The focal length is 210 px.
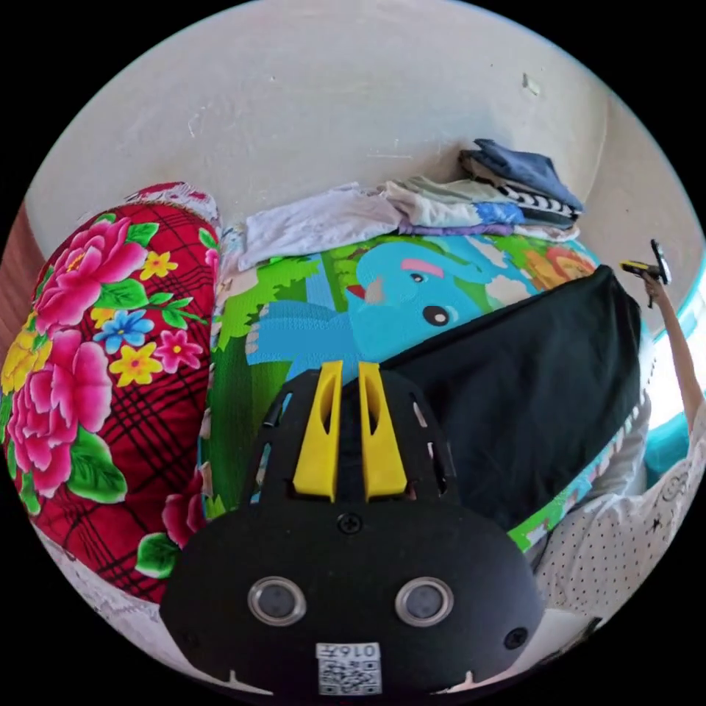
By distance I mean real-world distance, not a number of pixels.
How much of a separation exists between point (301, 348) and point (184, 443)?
0.653 ft

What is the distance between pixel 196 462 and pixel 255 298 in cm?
29.1

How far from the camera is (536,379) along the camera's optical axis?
232mm

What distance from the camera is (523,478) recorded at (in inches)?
6.93

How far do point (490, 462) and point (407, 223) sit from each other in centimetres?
48.7

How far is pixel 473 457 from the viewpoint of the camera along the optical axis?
0.196m

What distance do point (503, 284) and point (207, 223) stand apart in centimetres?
68.3

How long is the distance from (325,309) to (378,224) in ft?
0.880

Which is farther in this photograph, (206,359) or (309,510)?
(206,359)

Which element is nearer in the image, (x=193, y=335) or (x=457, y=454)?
(x=457, y=454)

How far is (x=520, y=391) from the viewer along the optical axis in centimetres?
22.7

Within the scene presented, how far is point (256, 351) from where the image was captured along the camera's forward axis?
294 mm

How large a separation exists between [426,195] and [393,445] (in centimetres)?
52.8

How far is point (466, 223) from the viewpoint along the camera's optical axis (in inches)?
15.60

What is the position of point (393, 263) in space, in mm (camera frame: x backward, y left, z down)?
(-384, -79, -191)

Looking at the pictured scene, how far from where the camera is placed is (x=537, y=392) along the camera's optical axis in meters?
0.223

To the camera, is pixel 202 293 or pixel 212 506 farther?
pixel 202 293

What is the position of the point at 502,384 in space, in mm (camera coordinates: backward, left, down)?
(-233, -198, 33)

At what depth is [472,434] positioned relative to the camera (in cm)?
20.8

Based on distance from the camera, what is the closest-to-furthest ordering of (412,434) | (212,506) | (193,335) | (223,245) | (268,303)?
1. (412,434)
2. (212,506)
3. (193,335)
4. (268,303)
5. (223,245)

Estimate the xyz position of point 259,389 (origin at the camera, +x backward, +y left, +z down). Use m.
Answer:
(-0.261, 0.127, 0.040)

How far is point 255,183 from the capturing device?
1.501 ft

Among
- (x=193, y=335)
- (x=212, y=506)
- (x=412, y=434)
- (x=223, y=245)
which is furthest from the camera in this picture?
(x=223, y=245)
